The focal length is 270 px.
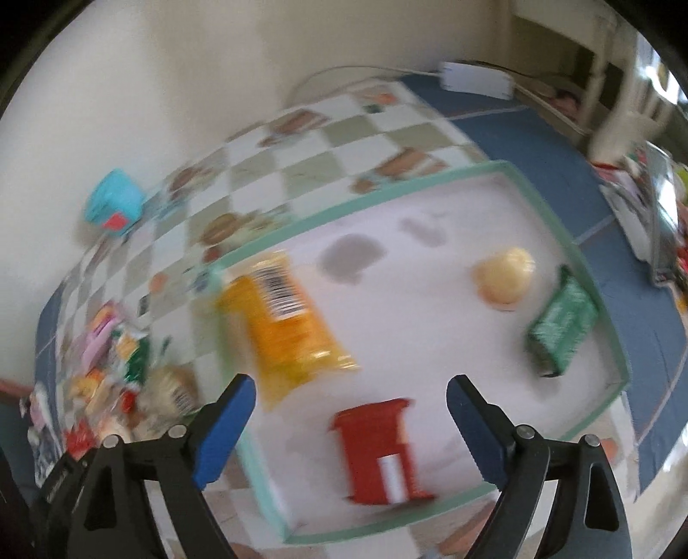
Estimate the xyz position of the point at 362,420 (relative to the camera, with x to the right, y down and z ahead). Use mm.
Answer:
(8, 70, 146)

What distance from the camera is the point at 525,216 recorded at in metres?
0.199

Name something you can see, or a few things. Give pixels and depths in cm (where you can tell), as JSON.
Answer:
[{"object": "dark red packet", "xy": [381, 452], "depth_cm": 13.8}, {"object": "orange packet", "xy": [288, 318], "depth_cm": 16.1}, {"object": "pale round bun", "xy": [505, 277], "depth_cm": 15.8}, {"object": "green packet", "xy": [561, 318], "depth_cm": 14.2}, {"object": "white power strip", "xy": [477, 80]}]

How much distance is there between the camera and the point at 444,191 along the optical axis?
0.215 m

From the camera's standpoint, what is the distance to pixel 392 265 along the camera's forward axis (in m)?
0.206

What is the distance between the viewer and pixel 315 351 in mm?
156

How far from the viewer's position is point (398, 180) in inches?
9.29

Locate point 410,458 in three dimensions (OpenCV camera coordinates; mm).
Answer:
(36, 91, 134)

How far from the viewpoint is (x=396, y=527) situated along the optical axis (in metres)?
0.116

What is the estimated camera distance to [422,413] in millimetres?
165

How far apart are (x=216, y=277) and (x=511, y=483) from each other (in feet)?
0.753

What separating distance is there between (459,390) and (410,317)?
100mm

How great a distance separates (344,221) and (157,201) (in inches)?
13.13

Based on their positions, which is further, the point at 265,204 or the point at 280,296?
the point at 265,204

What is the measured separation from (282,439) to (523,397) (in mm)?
180

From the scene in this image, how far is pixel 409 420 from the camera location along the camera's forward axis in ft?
0.541

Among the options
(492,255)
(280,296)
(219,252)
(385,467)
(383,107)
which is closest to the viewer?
(385,467)

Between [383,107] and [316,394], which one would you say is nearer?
[316,394]
